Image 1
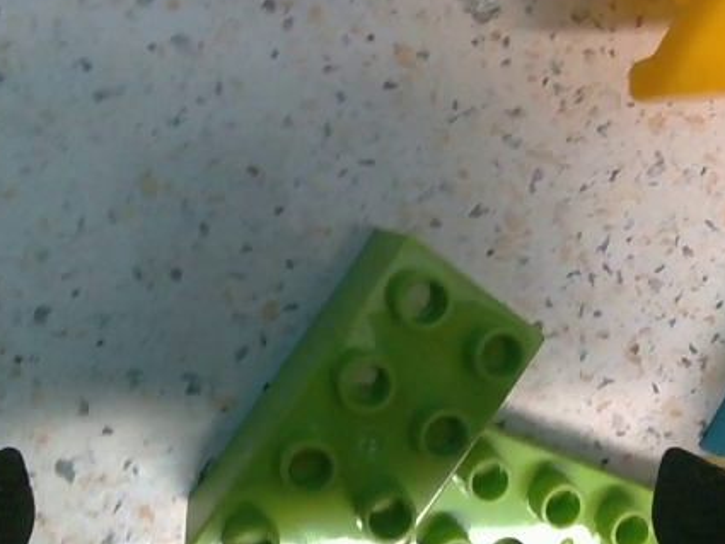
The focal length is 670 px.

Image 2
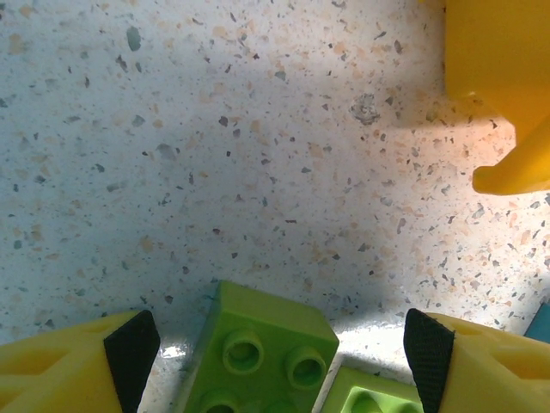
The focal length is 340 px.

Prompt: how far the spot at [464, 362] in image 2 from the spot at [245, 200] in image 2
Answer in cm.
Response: Straight line: 6.3cm.

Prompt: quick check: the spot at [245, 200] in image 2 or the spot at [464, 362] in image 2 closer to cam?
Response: It's the spot at [464, 362] in image 2.

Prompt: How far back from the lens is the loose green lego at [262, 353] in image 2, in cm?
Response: I'd estimate 7.8cm.

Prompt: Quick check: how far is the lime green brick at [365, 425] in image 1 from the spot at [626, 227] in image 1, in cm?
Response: Estimated: 7.0cm.

